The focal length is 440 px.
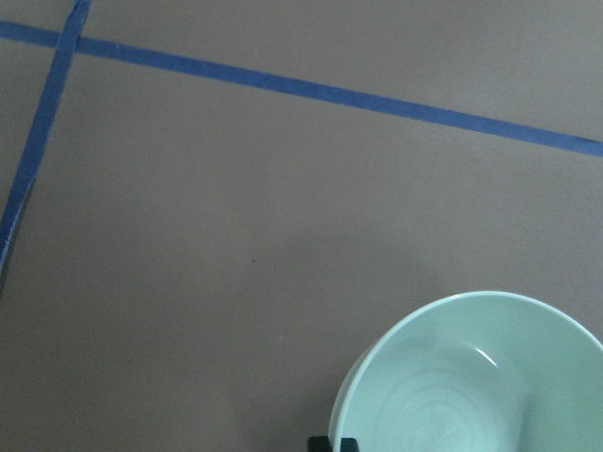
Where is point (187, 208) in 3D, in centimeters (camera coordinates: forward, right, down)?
(22.4, -5.8, -1.0)

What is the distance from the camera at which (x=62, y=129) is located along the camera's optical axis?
22.5cm

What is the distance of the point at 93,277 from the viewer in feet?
0.695

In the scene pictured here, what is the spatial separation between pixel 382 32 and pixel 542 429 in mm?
227

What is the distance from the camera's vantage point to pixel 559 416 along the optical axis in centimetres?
19.7

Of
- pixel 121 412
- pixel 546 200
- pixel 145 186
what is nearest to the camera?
pixel 121 412

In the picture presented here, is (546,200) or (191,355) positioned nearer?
(191,355)

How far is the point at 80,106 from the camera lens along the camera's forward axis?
0.228 metres

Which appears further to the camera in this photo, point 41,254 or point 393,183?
point 393,183

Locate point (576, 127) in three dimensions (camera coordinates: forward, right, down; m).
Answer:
(0.262, 0.165, -0.061)

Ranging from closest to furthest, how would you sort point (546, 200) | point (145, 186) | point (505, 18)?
1. point (145, 186)
2. point (546, 200)
3. point (505, 18)

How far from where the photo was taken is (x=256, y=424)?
0.207 m

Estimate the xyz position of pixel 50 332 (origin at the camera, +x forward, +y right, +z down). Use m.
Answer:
(0.204, -0.118, 0.049)

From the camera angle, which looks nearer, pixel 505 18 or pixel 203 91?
pixel 203 91

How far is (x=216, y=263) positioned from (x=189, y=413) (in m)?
0.071

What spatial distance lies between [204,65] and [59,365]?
0.555 ft

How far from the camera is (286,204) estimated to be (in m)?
0.231

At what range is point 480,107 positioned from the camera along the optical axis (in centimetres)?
25.7

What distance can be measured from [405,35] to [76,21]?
0.186m

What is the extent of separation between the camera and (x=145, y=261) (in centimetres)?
21.6

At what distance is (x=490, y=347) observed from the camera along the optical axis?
0.206 metres

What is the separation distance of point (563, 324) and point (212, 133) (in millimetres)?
189

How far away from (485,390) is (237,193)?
0.512ft
